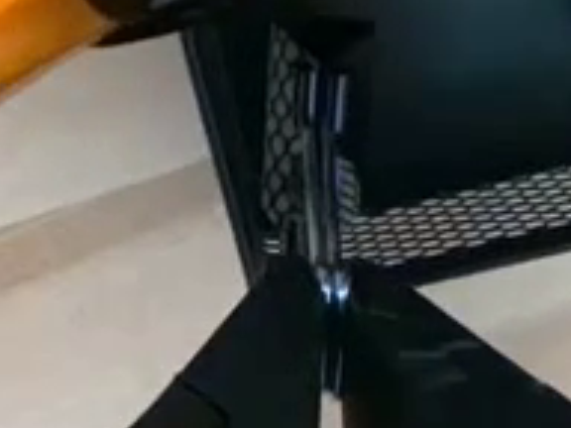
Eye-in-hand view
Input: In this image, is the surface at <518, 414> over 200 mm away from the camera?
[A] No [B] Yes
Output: [A] No
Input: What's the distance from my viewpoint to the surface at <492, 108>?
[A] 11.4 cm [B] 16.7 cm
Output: [B] 16.7 cm
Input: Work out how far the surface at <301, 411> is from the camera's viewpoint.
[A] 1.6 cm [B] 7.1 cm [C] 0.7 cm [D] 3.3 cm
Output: [B] 7.1 cm
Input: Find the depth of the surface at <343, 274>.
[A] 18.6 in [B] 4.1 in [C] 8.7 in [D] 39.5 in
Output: [B] 4.1 in
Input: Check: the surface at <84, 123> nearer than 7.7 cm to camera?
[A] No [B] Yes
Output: [A] No
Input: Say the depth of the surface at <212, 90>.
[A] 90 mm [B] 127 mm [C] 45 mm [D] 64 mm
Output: [B] 127 mm
